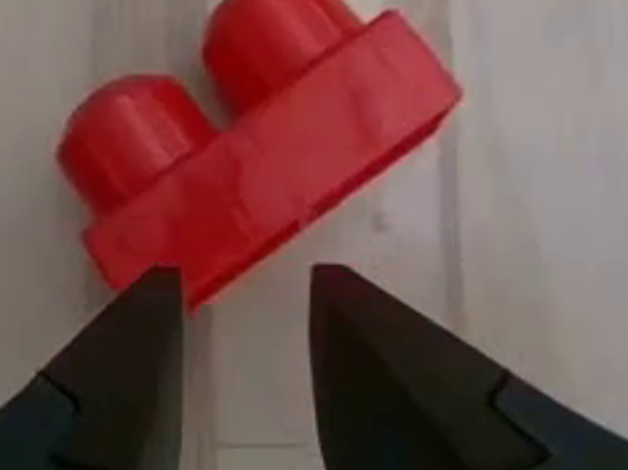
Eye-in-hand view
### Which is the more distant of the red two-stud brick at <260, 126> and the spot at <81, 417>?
red two-stud brick at <260, 126>

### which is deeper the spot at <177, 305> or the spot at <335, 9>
spot at <335, 9>

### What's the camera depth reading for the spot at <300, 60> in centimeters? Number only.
14.1

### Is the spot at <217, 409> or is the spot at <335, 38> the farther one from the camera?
spot at <217, 409>

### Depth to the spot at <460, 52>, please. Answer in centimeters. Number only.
17.2

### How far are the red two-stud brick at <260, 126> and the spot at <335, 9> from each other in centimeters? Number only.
2.5

